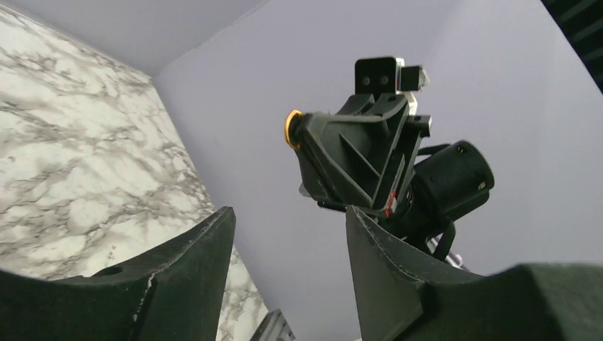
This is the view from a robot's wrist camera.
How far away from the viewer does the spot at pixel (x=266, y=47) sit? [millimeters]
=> around 836 mm
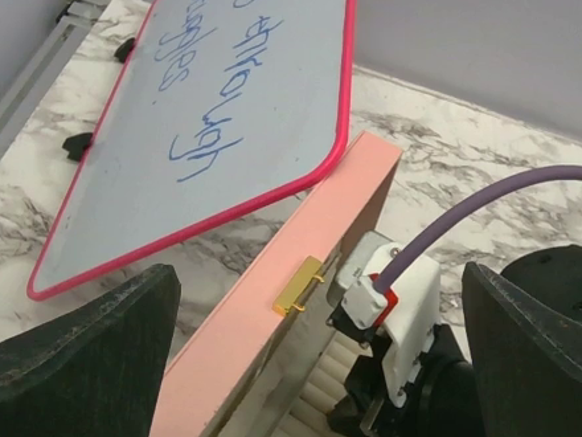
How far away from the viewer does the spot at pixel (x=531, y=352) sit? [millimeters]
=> around 93 mm
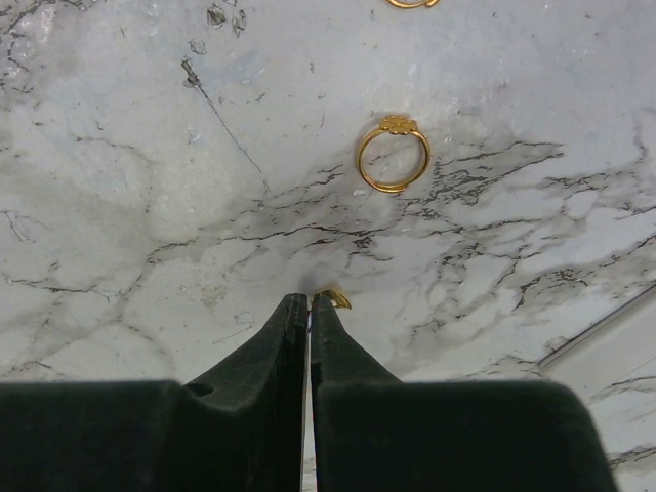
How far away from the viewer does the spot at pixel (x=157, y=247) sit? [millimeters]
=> around 146 mm
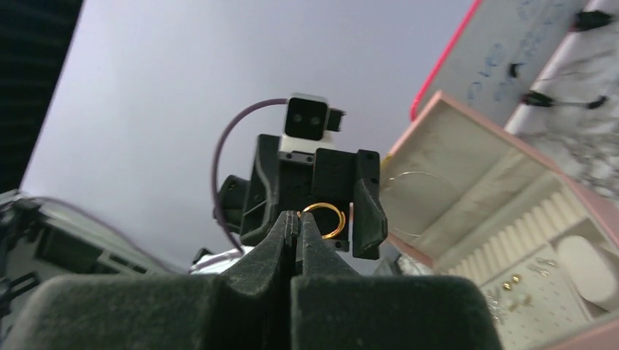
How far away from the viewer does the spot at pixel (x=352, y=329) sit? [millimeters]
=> around 30 mm
